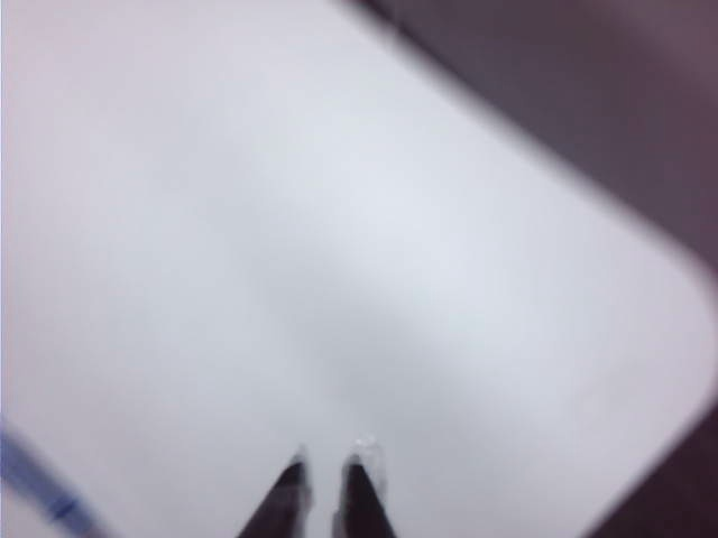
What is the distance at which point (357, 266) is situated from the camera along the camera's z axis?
10.07 inches

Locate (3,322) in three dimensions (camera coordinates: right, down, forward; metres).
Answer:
(-0.174, 0.026, 0.247)

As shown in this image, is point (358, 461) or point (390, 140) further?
point (390, 140)

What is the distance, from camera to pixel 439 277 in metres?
0.26

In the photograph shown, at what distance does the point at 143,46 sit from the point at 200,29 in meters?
0.03

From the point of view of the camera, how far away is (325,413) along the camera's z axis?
24.2 cm

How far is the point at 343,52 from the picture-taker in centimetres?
28.0

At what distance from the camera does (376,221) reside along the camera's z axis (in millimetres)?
261

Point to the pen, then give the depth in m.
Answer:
[33,481], 0.233 m

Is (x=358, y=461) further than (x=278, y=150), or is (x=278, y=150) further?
(x=278, y=150)

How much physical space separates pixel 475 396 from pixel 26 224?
23.7 centimetres

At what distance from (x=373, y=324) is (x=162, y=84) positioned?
170 millimetres

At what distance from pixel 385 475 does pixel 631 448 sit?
0.12m

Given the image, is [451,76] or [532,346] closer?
[532,346]

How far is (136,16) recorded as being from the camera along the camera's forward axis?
0.28 metres

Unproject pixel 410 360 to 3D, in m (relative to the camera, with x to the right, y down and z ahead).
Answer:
(0.022, 0.045, 0.247)

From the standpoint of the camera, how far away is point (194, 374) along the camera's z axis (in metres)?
0.24

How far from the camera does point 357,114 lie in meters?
0.27
